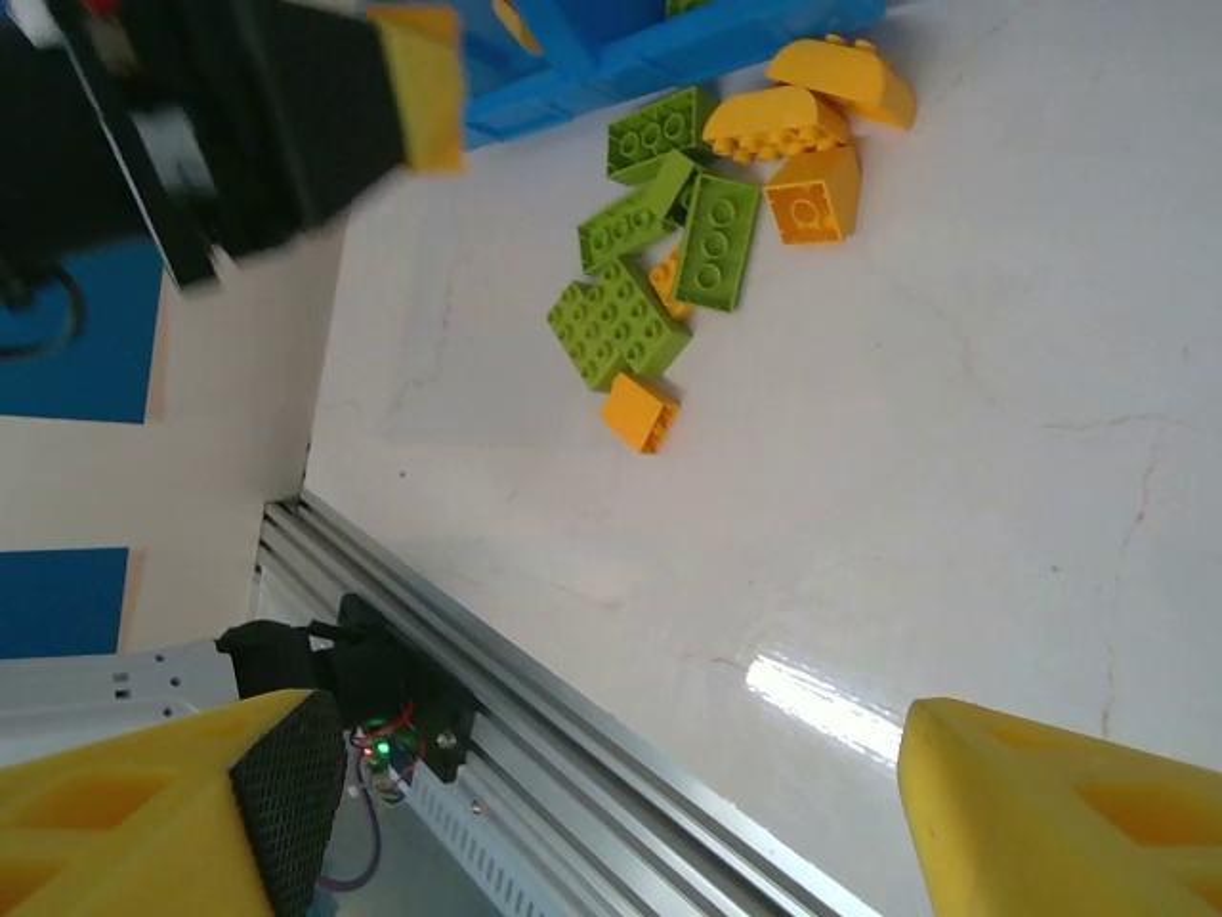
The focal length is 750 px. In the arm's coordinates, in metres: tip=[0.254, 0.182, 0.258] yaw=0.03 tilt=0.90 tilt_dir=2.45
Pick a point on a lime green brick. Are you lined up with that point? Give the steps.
Lime green brick: at (722, 211)
Where the gripper would land if lowered vertically: (1084, 590)
Offset right in the image ~ -0.149 m
Offset up in the image ~ 0.180 m
Image right, in the arm's axes = (cos(yaw), sin(yaw)) = (cos(0.03), sin(0.03)) = (1.000, 0.030)
Image up, in the arm's axes = (-sin(yaw), cos(yaw)) = (-0.030, 1.000)
Move = offset right * image right + offset up * image up = -0.149 * (1.000, 0.030) + 0.180 * (-0.030, 1.000) = (-0.154, 0.176) m
New position = tip + move = (0.254, 0.182) + (-0.154, 0.176) = (0.100, 0.358) m
Distance to move = sqrt((-0.154)**2 + 0.176**2) = 0.234 m
Lined up (within 0.02 m)? 0.234 >= 0.02, so no
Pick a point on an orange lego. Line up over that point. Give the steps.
Orange lego: at (766, 125)
Where the gripper would land if lowered vertically: (1084, 590)
Offset right in the image ~ -0.111 m
Offset up in the image ~ 0.204 m
Image right, in the arm's axes = (cos(yaw), sin(yaw)) = (cos(0.03), sin(0.03)) = (1.000, 0.030)
Image up, in the arm's axes = (-sin(yaw), cos(yaw)) = (-0.030, 1.000)
Move = offset right * image right + offset up * image up = -0.111 * (1.000, 0.030) + 0.204 * (-0.030, 1.000) = (-0.117, 0.201) m
New position = tip + move = (0.254, 0.182) + (-0.117, 0.201) = (0.137, 0.383) m
Distance to move = sqrt((-0.117)**2 + 0.201**2) = 0.233 m
Lined up before moving (within 0.02 m)? 0.233 >= 0.02, so no
